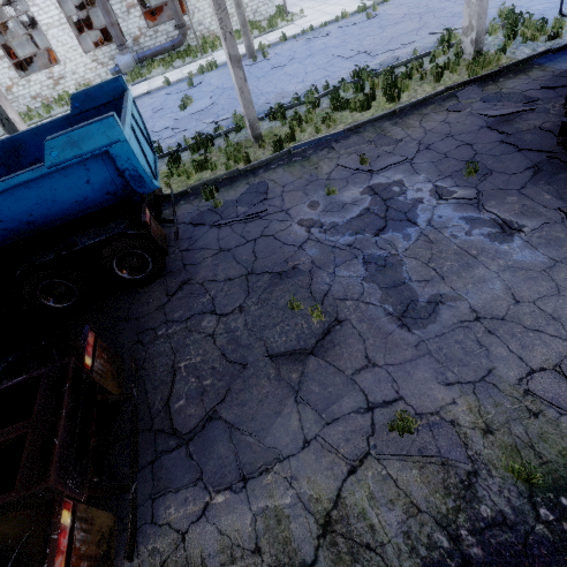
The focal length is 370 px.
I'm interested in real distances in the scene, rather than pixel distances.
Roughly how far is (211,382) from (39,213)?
4.12m

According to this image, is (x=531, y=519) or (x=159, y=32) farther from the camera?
(x=159, y=32)

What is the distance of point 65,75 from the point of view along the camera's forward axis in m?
22.5

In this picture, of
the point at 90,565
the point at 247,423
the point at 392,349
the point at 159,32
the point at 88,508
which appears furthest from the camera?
the point at 159,32

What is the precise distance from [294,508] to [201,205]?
695 cm

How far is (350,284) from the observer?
6.27m

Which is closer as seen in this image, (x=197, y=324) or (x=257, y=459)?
(x=257, y=459)

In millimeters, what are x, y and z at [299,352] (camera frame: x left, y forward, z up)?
(-199, 5581, -1001)

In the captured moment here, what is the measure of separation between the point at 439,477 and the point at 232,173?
318 inches

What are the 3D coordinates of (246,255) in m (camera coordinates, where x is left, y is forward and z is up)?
(0.79, 7.37, 0.58)

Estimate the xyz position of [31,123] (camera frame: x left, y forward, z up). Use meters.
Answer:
(14.73, 19.70, 9.32)

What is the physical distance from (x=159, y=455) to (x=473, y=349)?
14.2 feet

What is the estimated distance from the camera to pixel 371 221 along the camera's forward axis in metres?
7.23

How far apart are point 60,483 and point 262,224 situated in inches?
229

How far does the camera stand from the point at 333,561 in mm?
3873

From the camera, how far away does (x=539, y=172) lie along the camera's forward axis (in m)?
7.09

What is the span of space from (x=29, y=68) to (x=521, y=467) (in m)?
38.4

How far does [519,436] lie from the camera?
14.2 ft

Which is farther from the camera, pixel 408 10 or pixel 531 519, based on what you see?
pixel 408 10

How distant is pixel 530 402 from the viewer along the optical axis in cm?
452

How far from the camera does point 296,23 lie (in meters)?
20.3

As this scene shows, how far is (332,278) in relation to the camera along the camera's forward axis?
6443 mm

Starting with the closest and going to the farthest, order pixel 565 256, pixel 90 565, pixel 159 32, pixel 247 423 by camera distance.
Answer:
pixel 90 565, pixel 247 423, pixel 565 256, pixel 159 32
